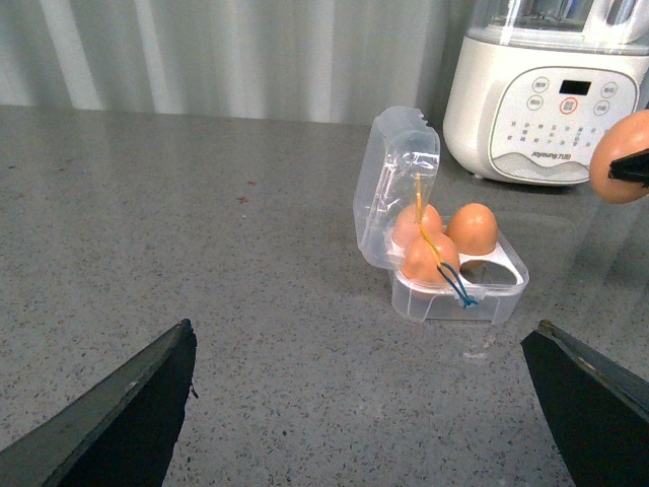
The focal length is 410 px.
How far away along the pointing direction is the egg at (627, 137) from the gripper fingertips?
19.3 cm in the pointing direction.
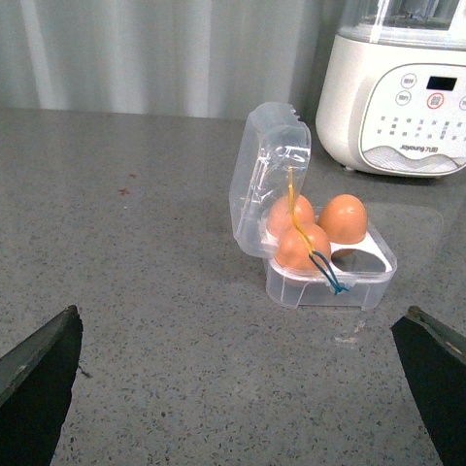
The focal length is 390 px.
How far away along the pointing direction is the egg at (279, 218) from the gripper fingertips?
18.4 cm in the pointing direction.
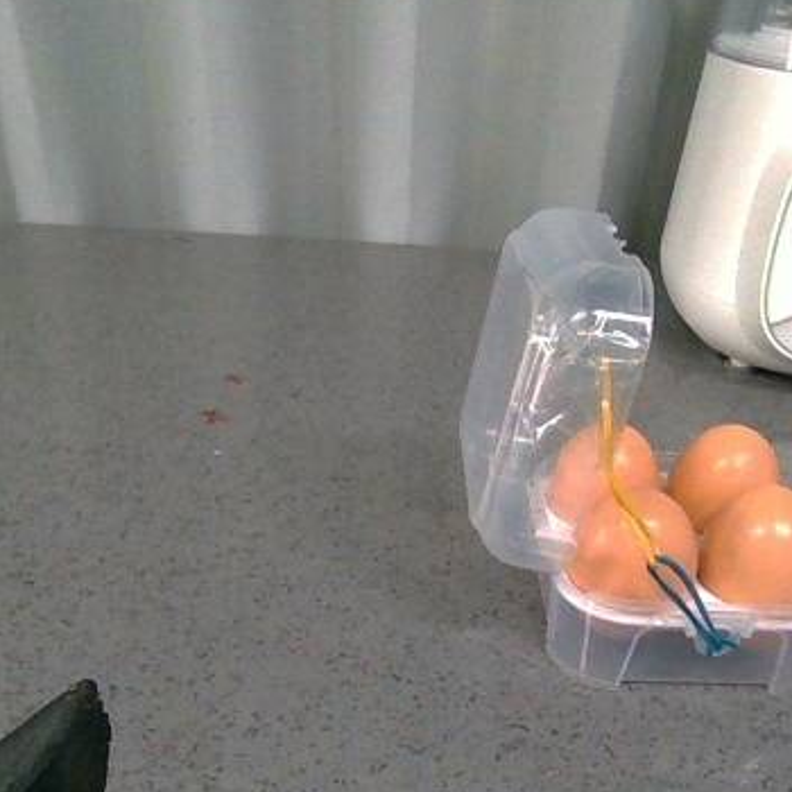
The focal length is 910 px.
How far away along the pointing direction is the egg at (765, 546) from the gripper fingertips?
17.1 cm in the pointing direction.
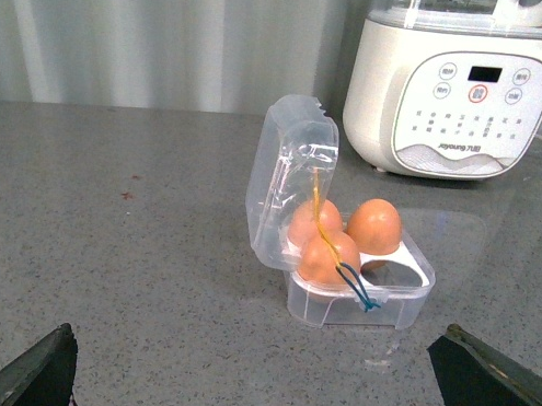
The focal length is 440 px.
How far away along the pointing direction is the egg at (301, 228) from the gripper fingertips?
17.9 cm in the pointing direction.
